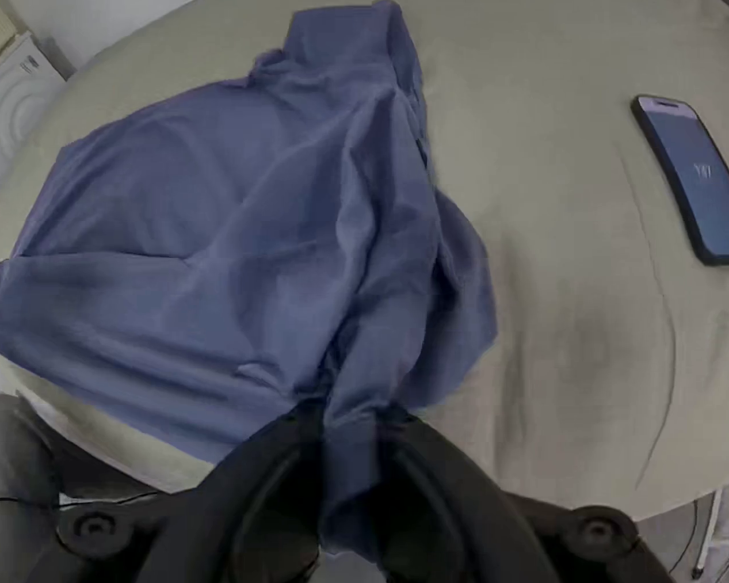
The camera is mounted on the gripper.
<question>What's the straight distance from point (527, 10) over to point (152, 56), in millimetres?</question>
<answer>Around 655 mm.</answer>
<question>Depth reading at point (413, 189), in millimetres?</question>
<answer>Around 179 mm.</answer>
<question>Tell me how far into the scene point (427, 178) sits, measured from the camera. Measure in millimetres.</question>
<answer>Around 184 mm.</answer>
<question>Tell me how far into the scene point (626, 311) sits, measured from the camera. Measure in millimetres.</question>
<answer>Around 138 mm.</answer>
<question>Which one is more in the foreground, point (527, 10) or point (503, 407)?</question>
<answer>Point (503, 407).</answer>
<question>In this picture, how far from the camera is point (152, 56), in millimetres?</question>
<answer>Around 438 mm.</answer>
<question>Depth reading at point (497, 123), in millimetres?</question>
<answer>Around 195 mm.</answer>
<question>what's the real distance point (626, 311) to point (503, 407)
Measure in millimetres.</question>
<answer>Around 85 mm.</answer>
